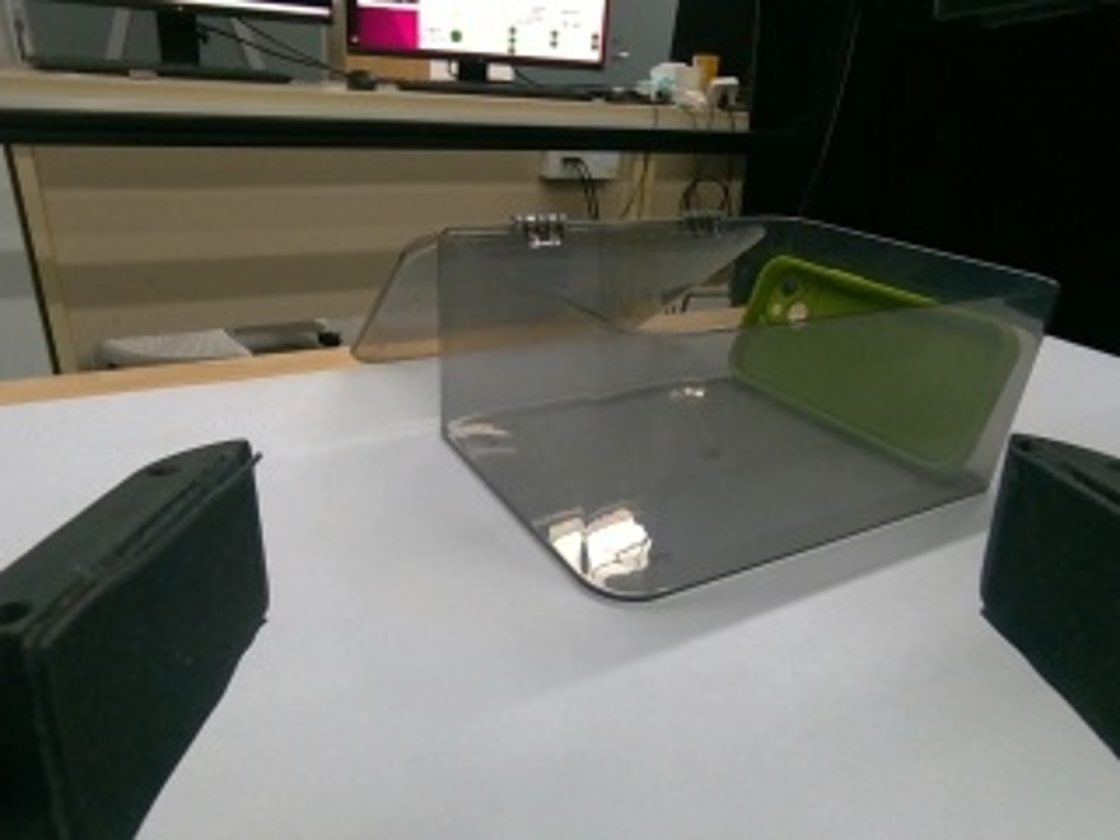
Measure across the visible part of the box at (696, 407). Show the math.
Physical span ≈ 25.2 cm
Edges: (442, 407), (1013, 407)
Span in pixels = 1013 - 442 = 571 px
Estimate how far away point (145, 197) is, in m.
1.257
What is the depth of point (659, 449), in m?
0.236
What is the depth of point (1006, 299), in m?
0.296
